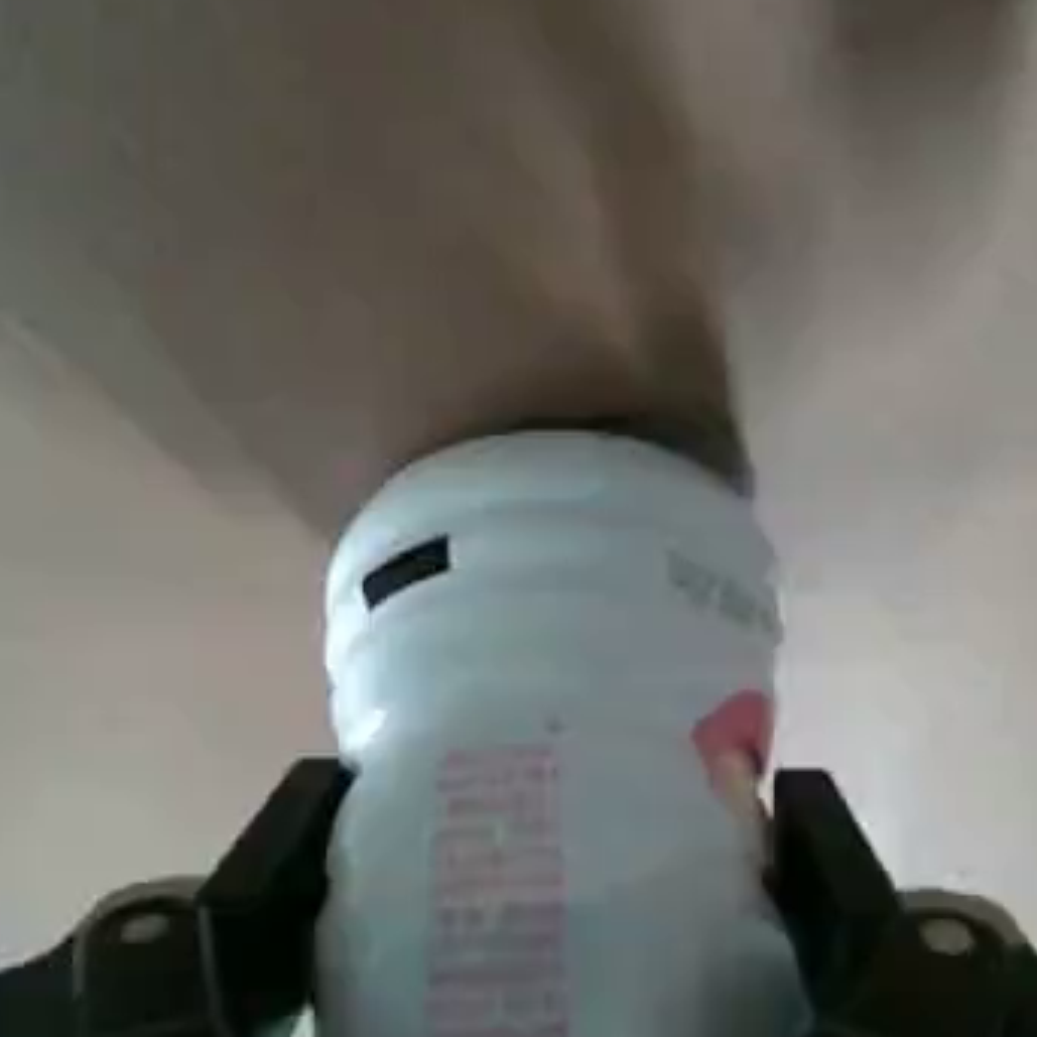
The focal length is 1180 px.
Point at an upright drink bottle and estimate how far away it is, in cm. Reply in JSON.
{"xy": [545, 835], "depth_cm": 11.3}
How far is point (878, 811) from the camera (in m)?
0.294
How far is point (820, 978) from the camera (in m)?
0.118
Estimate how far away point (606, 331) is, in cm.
13.7
